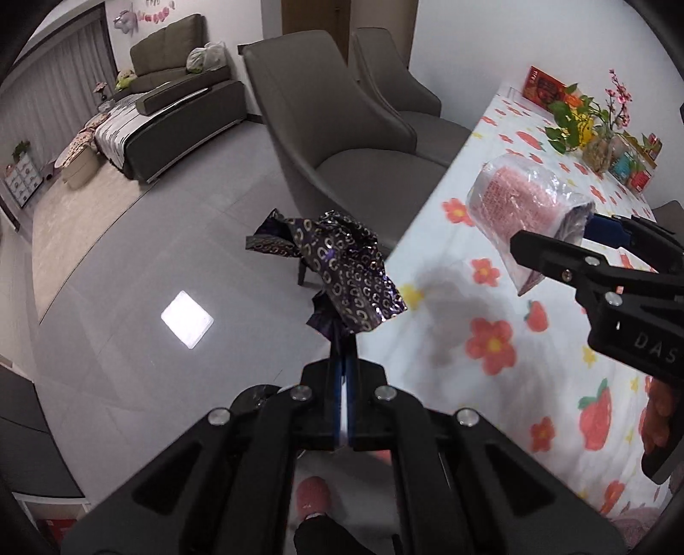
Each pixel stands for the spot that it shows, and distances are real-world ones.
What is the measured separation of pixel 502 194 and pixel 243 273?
1.094 metres

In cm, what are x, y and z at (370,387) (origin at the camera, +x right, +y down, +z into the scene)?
(0.9, 3.8, 8.4)

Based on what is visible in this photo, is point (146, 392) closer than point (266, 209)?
Yes

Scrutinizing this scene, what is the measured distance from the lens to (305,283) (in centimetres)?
106.3

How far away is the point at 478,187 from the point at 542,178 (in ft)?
0.135

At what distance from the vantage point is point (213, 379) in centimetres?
83.7

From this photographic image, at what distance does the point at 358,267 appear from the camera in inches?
4.52

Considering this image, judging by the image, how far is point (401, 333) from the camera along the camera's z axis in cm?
19.8

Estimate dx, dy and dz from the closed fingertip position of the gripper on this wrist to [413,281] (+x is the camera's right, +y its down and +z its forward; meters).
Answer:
(0.061, -0.030, 0.092)

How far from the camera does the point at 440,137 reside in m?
0.918

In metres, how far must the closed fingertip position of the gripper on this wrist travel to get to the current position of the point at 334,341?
0.025

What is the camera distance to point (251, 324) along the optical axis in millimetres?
963

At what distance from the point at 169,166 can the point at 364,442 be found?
2178mm

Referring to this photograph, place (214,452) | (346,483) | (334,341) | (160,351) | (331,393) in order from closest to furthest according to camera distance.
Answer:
(214,452) → (331,393) → (334,341) → (346,483) → (160,351)

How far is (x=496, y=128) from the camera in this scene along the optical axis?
427 millimetres

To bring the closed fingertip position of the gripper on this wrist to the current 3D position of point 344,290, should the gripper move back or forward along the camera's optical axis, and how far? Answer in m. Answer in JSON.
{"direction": "back", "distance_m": 0.031}

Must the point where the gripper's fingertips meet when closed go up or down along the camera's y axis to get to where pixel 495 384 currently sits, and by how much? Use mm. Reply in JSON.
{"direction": "down", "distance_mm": 53}

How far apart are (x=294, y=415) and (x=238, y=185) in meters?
1.567

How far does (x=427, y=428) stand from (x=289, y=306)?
3.218 ft

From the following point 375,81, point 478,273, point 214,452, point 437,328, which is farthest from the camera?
point 375,81

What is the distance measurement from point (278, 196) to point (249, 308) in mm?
662

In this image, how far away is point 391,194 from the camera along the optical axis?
0.707 meters

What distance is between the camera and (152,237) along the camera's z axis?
1.185m

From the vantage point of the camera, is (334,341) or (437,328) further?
(437,328)

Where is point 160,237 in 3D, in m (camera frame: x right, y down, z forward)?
(-1.012, -0.220, 1.185)

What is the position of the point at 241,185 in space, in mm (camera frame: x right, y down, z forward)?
(-596, -533, 1392)

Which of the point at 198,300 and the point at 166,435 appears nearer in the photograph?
the point at 166,435
